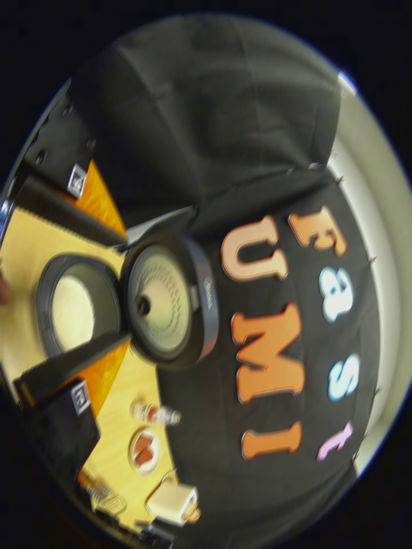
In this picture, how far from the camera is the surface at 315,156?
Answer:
72.2cm.
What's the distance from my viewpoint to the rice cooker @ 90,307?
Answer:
37.8cm.
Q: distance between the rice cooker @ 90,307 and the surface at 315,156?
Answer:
137.4cm.
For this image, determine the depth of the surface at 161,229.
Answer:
104.2cm.
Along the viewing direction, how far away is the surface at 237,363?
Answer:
63.4cm.
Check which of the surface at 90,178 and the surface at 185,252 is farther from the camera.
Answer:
The surface at 185,252.
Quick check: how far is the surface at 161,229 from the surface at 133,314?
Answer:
78.6cm.
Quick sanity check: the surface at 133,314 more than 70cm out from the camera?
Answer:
No.
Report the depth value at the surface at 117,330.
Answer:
34.9cm.
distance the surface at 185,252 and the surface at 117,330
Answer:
26.6cm.
